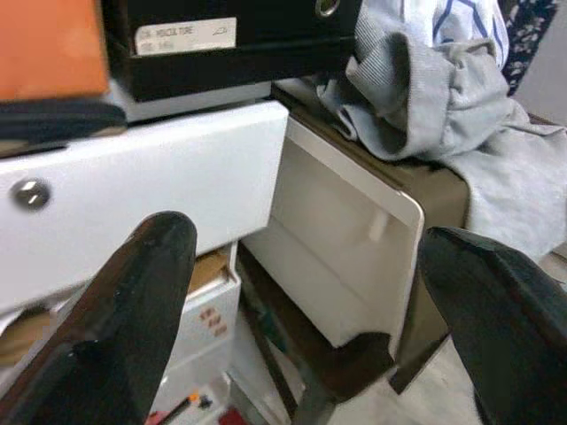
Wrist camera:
Out of the surface at (329, 232) and the surface at (449, 309), the one further from the camera is the surface at (329, 232).
The range from the camera to the surface at (175, 313) is 8.9 centimeters.
The surface at (170, 49) lies at roughly 23.2 centimeters from the camera.
The surface at (528, 130) and the surface at (329, 232) are 24.8 centimeters apart.
From the viewpoint of this photo, the surface at (528, 130) is 39.6 centimeters away.
